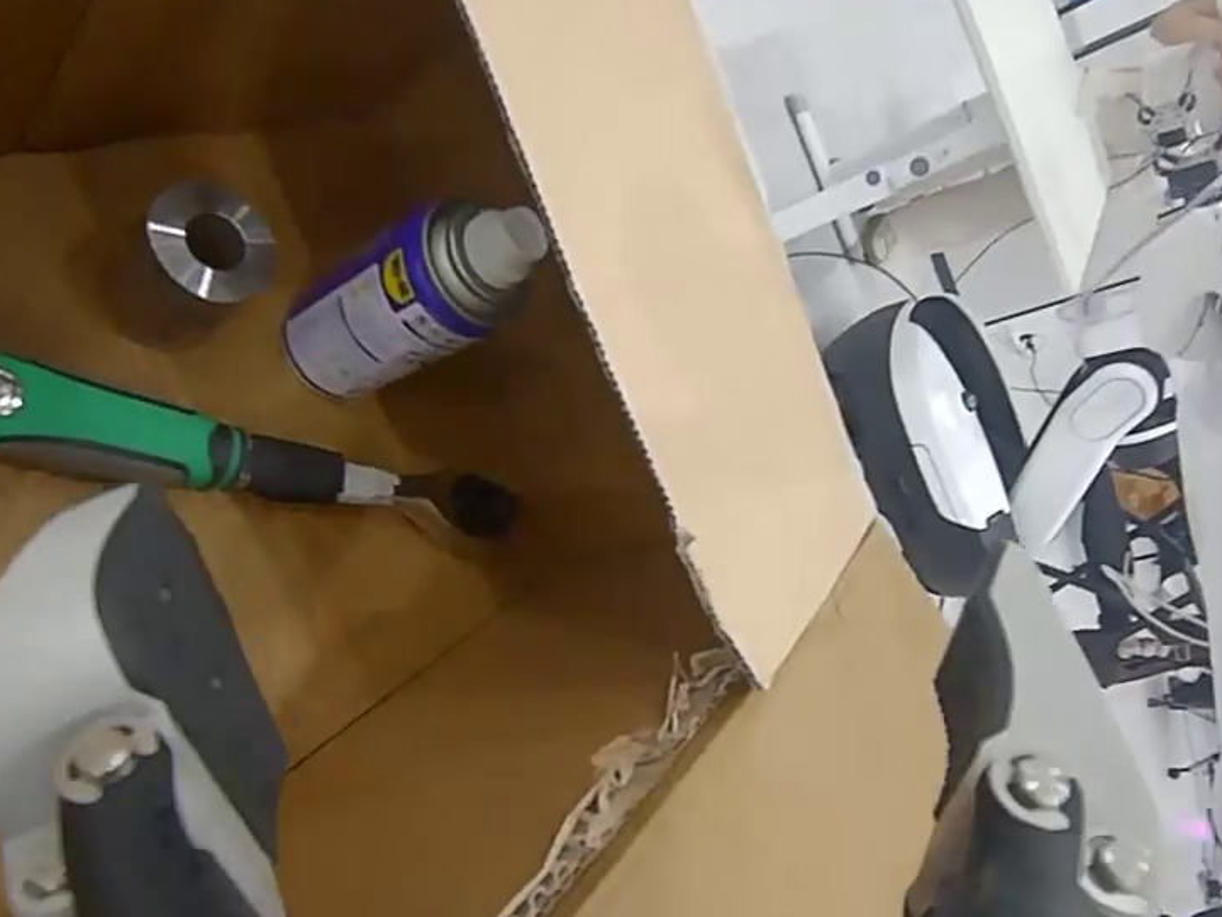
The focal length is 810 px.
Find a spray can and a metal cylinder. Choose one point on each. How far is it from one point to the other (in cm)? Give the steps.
Spray can: at (407, 290), depth ~ 24.7 cm
Metal cylinder: at (211, 236), depth ~ 24.3 cm
Offset across the image ~ 6.2 cm
Depth offset = 24.7 - 24.3 = 0.4 cm
Straight-line distance = sqrt(offset across the image**2 + depth offset**2) = sqrt(6.2**2 + 0.4**2) = 6.2 cm
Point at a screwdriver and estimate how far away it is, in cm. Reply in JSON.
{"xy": [138, 443], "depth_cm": 24.1}
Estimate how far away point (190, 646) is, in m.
0.094
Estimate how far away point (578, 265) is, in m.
0.187
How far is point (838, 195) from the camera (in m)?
1.548
